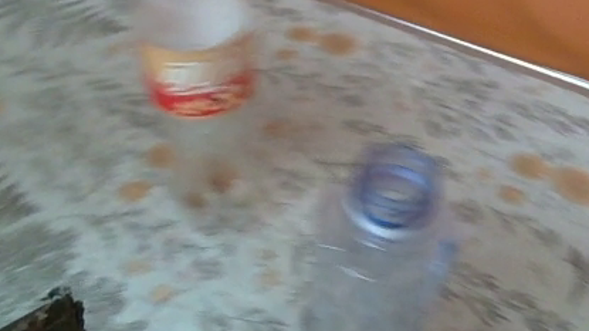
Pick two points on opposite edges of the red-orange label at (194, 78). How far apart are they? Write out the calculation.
Physical size: about 5.8 cm
Edge pixels: (146, 83), (254, 74)
Size in the image = sqrt((254 - 146)^2 + (83 - 74)^2) = 108 px
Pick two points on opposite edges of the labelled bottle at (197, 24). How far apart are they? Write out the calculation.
Physical size: about 5.8 cm
Edge pixels: (137, 35), (250, 15)
Size in the image = sqrt((250 - 137)^2 + (35 - 15)^2) = 115 px
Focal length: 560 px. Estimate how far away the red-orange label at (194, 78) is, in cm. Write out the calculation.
Depth = focal length * physical size / size in the image = 560 * 5.8 / 108 = 30.1 cm
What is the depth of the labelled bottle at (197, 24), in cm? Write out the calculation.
Depth = focal length * physical size / size in the image = 560 * 5.8 / 115 = 28.2 cm
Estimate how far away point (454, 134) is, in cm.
47.3
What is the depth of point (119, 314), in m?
0.341
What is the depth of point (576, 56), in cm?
55.7
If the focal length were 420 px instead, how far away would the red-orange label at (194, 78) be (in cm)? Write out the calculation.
Depth = focal length * physical size / size in the image = 420 * 5.8 / 108 = 22.6 cm
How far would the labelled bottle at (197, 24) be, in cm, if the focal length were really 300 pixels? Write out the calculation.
Depth = focal length * physical size / size in the image = 300 * 5.8 / 115 = 15.1 cm
